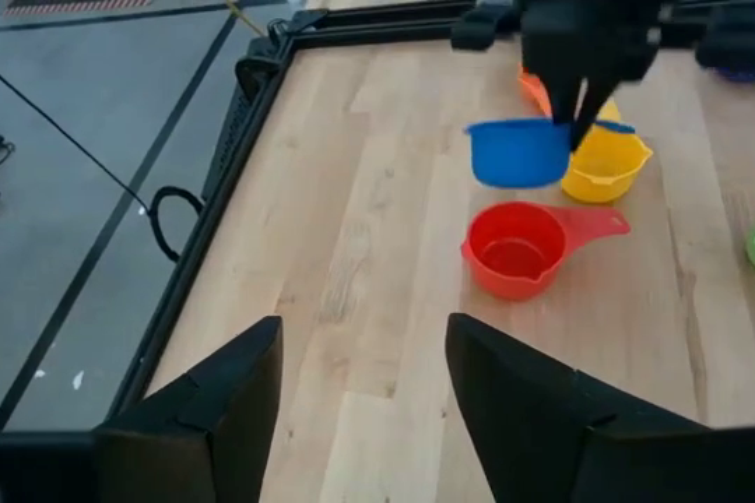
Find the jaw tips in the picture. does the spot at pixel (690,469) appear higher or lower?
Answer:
lower
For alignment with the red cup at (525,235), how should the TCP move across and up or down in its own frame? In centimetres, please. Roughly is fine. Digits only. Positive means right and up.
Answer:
(+18, -8)
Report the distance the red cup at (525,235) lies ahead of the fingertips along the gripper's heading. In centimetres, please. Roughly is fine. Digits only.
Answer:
33
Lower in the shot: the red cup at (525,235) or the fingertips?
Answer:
the fingertips
